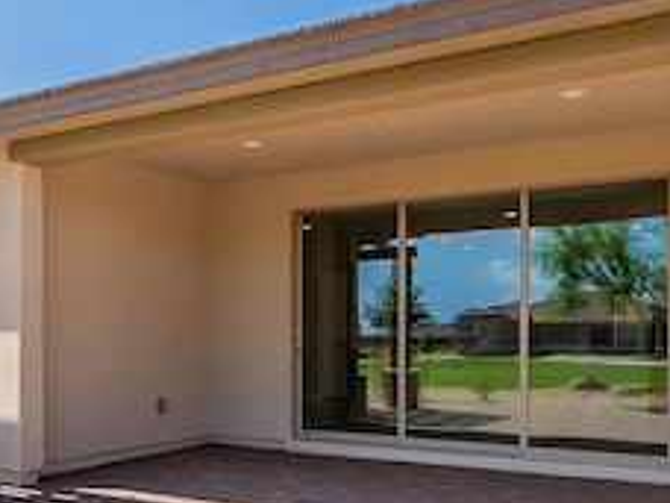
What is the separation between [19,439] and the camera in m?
6.55

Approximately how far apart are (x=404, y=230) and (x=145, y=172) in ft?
9.26

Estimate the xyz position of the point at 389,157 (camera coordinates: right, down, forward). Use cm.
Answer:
(51, -91, 825)

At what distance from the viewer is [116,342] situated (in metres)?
7.80

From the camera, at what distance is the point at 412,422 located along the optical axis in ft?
27.0

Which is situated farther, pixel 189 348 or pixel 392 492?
pixel 189 348

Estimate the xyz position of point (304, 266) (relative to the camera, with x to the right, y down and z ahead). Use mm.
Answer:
(-387, 200, 8867)

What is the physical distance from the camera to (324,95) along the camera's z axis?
17.9 ft

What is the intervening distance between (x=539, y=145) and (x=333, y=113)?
2.88 m

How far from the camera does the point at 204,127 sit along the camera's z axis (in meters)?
6.01

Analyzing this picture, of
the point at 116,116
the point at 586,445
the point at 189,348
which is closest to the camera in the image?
the point at 116,116

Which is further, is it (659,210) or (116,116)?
(659,210)

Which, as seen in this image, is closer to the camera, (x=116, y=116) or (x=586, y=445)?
(x=116, y=116)

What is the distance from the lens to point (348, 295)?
8.80 m

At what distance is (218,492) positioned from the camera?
6428 mm

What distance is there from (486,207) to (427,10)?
361cm

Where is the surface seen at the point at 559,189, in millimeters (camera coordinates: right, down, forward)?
(2059, -530, 7726)

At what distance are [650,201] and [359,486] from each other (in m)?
3.66

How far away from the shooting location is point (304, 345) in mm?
8710

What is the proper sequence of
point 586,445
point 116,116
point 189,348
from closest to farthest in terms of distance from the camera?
point 116,116
point 586,445
point 189,348

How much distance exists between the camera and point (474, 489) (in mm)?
6669

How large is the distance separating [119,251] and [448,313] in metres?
3.46

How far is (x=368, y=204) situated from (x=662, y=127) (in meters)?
2.82
